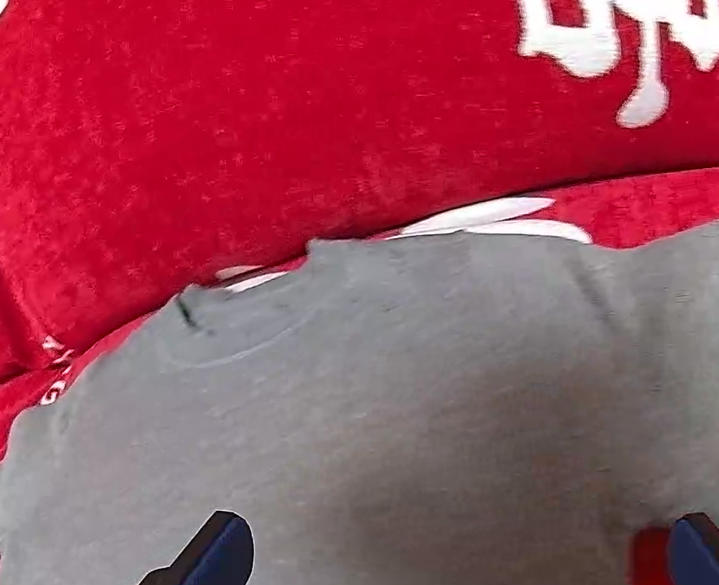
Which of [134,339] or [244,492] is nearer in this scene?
[244,492]

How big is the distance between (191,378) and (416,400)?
0.539 ft

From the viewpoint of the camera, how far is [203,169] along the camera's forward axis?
319 millimetres

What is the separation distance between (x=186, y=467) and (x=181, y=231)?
0.172m

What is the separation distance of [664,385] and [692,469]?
37mm

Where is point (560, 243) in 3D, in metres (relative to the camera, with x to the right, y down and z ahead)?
(0.105, -0.028, 0.250)

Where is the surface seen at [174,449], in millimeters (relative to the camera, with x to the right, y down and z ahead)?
(-111, 85, 268)

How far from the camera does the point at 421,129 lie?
0.291 m

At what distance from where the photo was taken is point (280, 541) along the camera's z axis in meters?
0.193

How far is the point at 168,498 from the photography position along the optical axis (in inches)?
9.48

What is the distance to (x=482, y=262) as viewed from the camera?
0.263 metres

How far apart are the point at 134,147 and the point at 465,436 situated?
28.6 cm

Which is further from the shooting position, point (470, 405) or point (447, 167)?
point (447, 167)

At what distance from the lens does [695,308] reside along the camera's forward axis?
177mm

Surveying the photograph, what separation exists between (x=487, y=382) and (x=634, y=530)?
0.089 metres

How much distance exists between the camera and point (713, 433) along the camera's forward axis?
0.458 feet

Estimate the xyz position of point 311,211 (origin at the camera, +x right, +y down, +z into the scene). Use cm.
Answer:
(-3.3, -5.4, 33.1)

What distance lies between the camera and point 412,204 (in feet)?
1.055

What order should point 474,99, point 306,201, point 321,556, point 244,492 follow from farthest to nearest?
point 306,201
point 474,99
point 244,492
point 321,556

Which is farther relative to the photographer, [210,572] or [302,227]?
[302,227]

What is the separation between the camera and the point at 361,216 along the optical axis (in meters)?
0.330

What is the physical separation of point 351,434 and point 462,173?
0.584 feet

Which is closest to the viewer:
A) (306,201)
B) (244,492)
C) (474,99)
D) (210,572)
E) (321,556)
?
(210,572)
